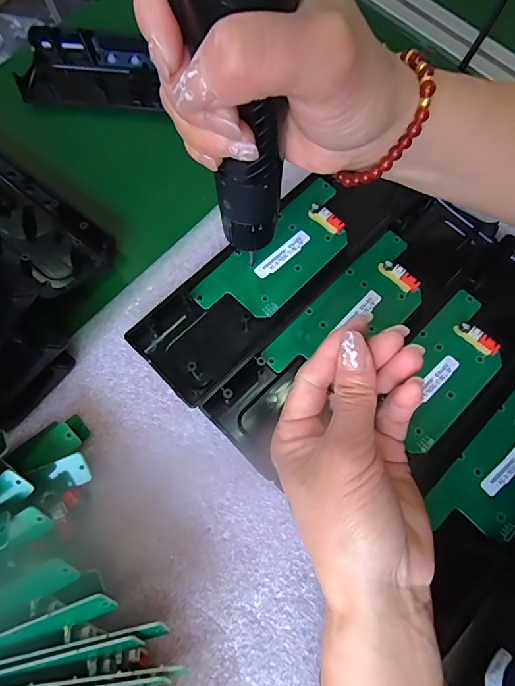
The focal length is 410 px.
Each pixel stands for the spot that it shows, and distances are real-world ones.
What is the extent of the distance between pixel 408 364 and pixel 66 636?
0.713 feet

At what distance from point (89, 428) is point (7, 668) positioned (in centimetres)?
12.8

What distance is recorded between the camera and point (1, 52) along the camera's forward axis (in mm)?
1247

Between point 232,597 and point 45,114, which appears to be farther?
point 45,114

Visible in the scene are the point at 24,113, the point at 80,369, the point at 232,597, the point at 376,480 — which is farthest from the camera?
the point at 24,113

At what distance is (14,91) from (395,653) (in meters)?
0.478

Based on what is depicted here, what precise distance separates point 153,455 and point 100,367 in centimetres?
7.2

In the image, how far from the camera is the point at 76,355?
291 millimetres

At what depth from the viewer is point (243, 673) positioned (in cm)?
23.6

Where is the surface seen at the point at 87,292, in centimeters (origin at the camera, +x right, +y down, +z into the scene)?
(-12.9, -3.8, 30.8)

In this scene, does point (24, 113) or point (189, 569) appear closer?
point (189, 569)

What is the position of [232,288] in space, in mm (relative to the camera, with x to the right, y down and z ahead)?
(-18, -40, 293)

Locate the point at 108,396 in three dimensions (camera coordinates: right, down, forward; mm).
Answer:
(-103, 37, 280)

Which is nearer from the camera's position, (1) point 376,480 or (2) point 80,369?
(1) point 376,480

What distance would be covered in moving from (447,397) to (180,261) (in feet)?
0.706

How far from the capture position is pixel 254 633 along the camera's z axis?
243 mm

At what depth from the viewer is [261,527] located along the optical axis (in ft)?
0.857

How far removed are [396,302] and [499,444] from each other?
115 mm

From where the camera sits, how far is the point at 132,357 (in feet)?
0.942

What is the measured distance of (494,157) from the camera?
194 millimetres

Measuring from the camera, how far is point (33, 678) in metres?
0.202

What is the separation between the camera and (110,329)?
29.5cm

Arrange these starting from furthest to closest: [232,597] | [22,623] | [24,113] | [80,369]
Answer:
[24,113] → [80,369] → [232,597] → [22,623]
